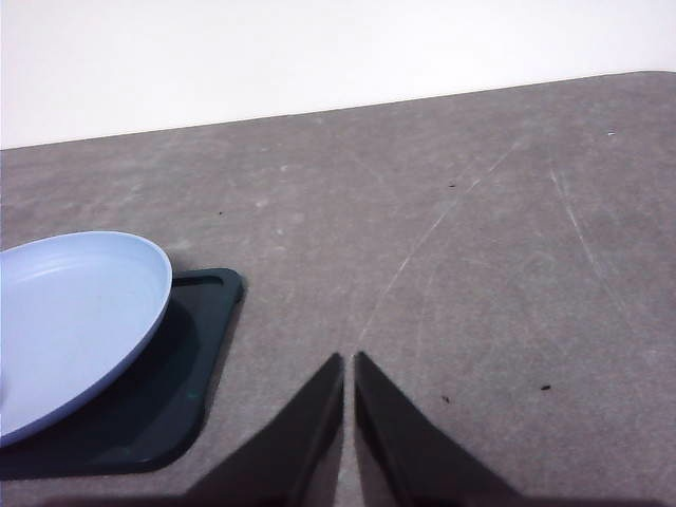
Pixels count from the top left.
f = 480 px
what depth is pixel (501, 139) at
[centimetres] 53 cm
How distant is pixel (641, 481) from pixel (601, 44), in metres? 0.62 m
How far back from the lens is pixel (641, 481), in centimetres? 21 cm
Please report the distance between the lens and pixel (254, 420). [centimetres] 26 cm
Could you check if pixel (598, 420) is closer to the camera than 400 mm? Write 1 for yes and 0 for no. 1
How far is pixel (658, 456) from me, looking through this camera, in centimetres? 21 cm
